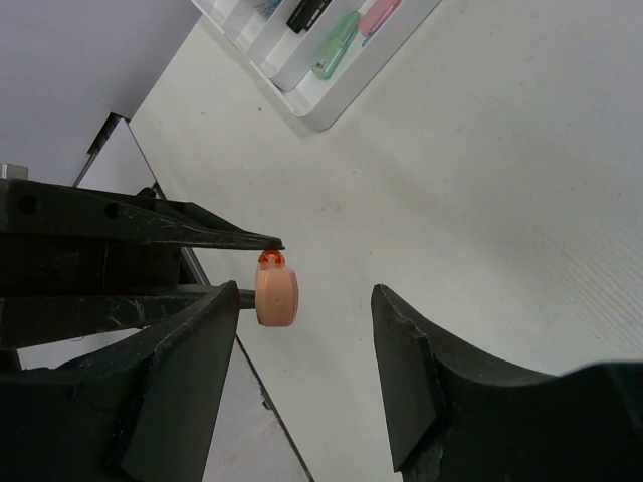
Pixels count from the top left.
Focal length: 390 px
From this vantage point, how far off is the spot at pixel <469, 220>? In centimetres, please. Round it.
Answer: approximately 37 cm
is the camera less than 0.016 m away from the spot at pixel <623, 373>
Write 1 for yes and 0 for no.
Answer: 0
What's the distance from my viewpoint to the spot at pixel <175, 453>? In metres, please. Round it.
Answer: approximately 0.08 m
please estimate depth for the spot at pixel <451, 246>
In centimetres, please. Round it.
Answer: approximately 37 cm
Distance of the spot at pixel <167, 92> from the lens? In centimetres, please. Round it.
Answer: approximately 66 cm
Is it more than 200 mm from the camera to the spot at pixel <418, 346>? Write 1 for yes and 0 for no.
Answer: 0
